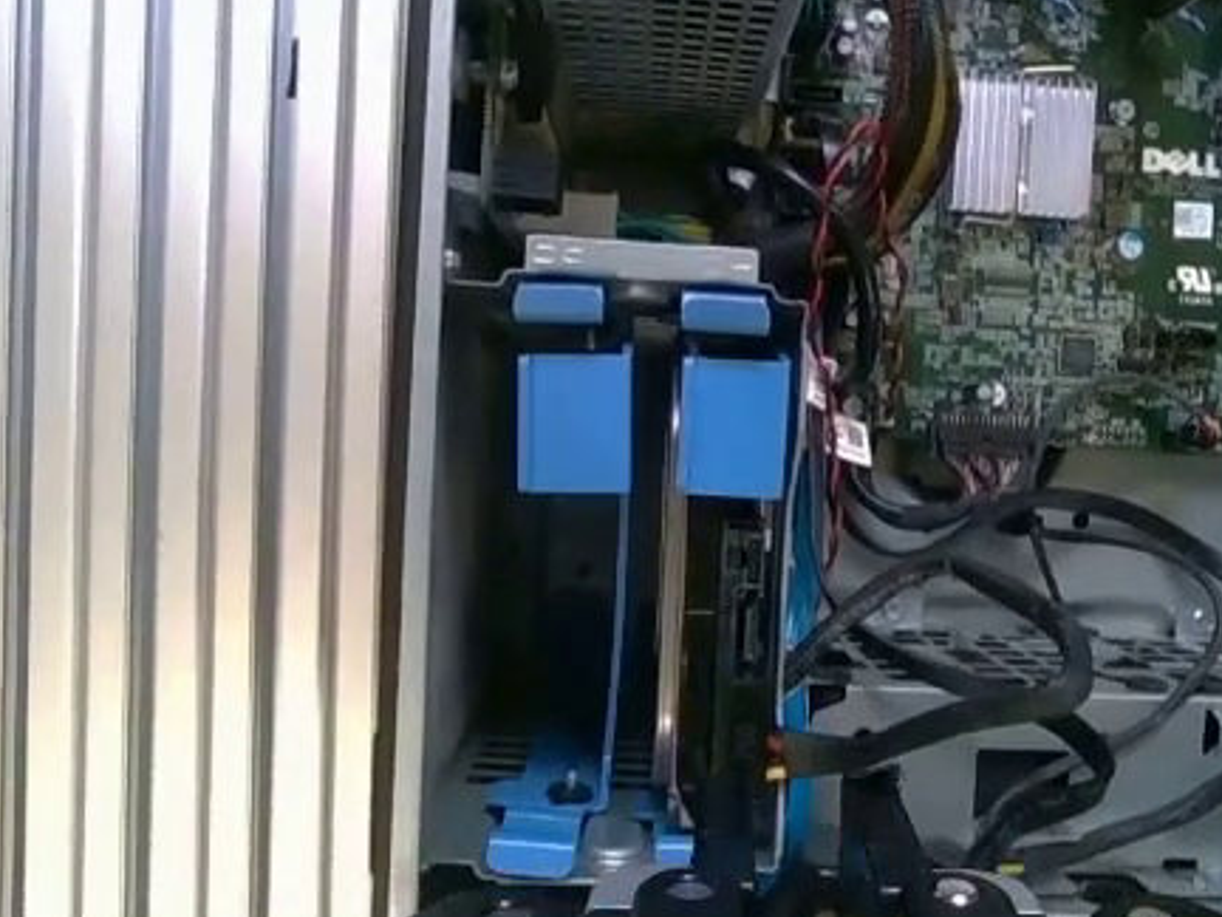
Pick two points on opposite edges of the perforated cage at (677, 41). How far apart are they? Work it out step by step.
True span ≈ 5.0 cm
Edge pixels: (555, 41), (787, 41)
Apparent span = 787 - 555 = 232 px
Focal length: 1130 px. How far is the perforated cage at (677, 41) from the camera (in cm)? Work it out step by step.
Depth = focal length * true span / apparent span = 1130 * 5.0 / 232 = 24.4 cm
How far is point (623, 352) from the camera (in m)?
0.212
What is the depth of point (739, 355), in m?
0.217
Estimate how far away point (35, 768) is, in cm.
34.6
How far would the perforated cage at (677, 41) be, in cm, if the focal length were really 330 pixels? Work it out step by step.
Depth = focal length * true span / apparent span = 330 * 5.0 / 232 = 7.1 cm
